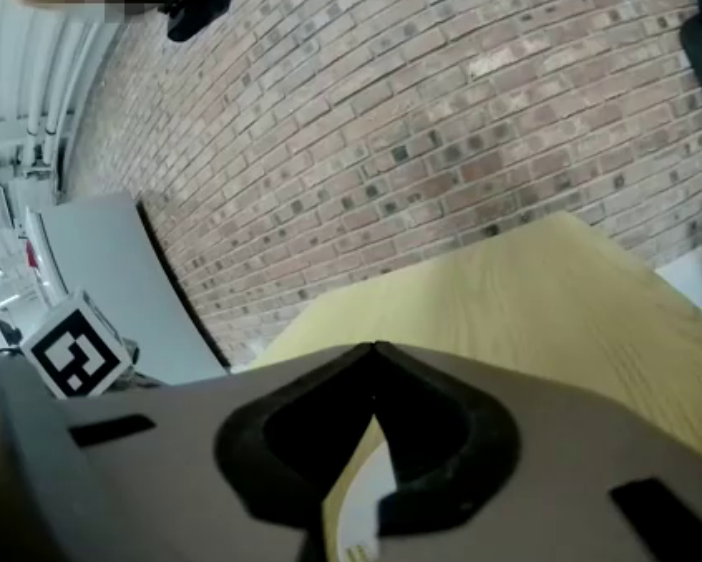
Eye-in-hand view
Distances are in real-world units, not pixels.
As the crow flies, pixel [526, 96] to pixel [287, 194] is 29.9 inches.
Pixel [322, 329] is at a depth of 19.1 inches.
Ranking pixel [341, 231] and pixel [526, 96] by depth, the farther comes out as pixel [341, 231].
Of pixel [287, 194] and pixel [395, 118], the one in front from the camera's view is pixel [395, 118].
The distance from the camera to pixel [301, 22] comes out to 19.1 inches.
Pixel [395, 118] and pixel [201, 267] sit about 43.6 inches from each other.
The estimated depth of pixel [201, 267] from the camera is 45.5 inches.
Pixel [341, 231] and pixel [322, 329] sit about 15.1 inches from each other.
